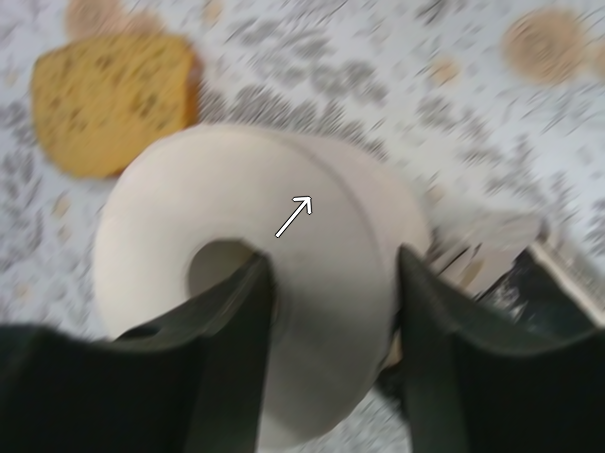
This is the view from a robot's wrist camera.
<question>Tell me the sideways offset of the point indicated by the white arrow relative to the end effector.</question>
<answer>left by 0.8 centimetres</answer>
